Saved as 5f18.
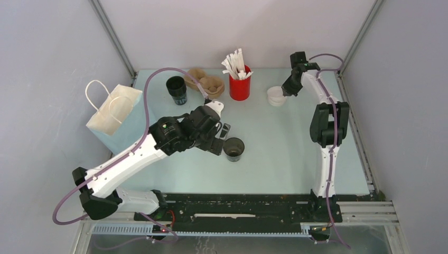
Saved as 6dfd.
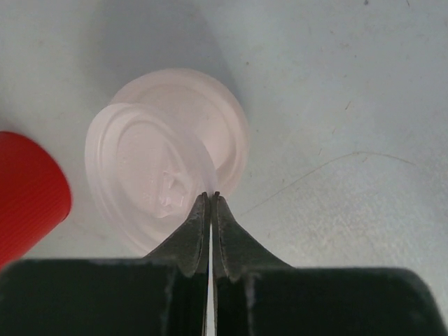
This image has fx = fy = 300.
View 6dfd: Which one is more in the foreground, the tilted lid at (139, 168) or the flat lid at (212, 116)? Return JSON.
{"result": "tilted lid"}
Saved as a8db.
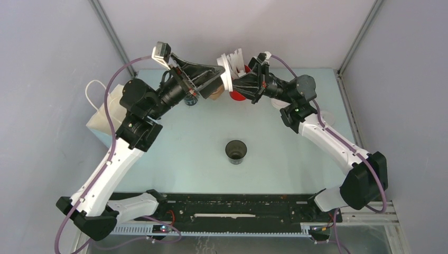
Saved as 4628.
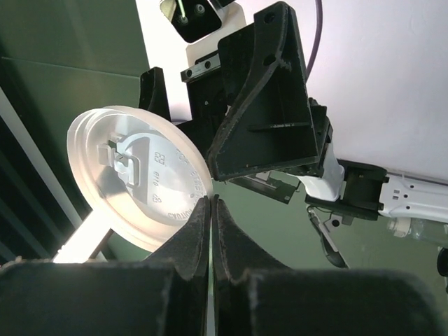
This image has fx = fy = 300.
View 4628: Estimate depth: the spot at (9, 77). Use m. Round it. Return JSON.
{"result_m": 1.38}
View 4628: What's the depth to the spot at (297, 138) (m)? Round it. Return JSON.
{"result_m": 0.19}
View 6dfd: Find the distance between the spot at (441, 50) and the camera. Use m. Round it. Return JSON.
{"result_m": 0.16}
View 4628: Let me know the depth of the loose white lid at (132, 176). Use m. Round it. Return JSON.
{"result_m": 0.17}
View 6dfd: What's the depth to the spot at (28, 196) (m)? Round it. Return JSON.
{"result_m": 0.24}
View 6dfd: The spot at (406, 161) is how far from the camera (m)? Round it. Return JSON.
{"result_m": 0.19}
